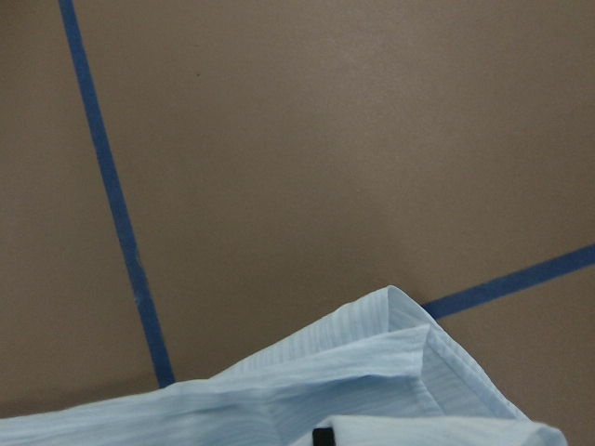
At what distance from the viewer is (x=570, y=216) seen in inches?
8.71

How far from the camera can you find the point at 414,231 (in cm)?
23.6

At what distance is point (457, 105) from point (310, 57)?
9.3cm

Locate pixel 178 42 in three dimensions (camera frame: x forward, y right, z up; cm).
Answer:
(28.1, -7.8, 11.8)

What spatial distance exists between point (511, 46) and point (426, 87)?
5.4 cm

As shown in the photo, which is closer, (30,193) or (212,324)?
(212,324)

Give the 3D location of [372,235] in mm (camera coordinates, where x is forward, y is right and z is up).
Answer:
(239, 41, -8)

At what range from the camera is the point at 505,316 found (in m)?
0.224

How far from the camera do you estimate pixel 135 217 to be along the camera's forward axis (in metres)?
0.259

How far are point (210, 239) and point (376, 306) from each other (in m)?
0.101

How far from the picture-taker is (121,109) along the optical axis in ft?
0.907

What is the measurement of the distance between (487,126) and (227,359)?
0.194 m

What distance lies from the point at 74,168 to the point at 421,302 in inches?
8.83

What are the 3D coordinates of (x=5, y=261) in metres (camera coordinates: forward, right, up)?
(0.263, -0.180, -0.024)

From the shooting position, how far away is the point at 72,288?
0.254m

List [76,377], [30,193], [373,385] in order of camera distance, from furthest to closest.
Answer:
[30,193], [76,377], [373,385]

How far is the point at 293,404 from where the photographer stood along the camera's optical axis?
216 millimetres

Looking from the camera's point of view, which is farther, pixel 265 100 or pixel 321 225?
pixel 265 100

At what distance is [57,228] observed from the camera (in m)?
0.263

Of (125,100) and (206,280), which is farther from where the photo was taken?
(125,100)

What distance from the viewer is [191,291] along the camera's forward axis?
9.61 inches

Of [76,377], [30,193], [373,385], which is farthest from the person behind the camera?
[30,193]

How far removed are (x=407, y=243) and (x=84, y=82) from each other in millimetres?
232
